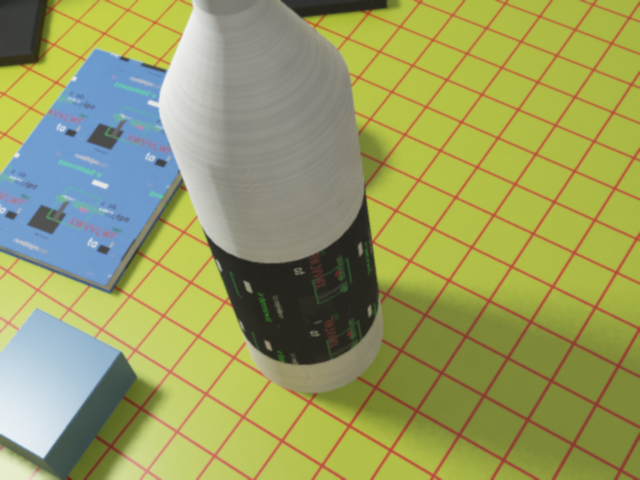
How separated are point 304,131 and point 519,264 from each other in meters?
0.27

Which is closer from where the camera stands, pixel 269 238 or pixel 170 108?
pixel 170 108

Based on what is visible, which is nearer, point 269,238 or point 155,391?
point 269,238

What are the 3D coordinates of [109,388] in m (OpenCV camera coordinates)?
(-0.129, 0.091, 0.627)

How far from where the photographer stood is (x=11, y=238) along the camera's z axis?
2.334 feet

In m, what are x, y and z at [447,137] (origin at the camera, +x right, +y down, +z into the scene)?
(0.091, -0.073, 0.730)

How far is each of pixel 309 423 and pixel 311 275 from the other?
5.51 inches

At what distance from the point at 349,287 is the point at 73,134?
0.30 m

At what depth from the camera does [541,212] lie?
68.7cm

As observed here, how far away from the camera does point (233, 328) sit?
0.67m

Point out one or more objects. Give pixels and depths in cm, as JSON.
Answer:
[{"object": "book", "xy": [91, 174], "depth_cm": 73.4}]

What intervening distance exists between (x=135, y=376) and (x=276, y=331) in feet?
0.42

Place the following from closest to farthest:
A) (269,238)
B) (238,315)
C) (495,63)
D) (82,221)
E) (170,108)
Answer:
(170,108) → (269,238) → (238,315) → (82,221) → (495,63)

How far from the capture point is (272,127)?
0.43m

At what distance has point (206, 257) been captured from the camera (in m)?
0.70

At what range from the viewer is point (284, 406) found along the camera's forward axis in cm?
63.2

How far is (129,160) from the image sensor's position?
29.02 inches

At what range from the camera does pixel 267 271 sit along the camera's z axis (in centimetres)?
51.3
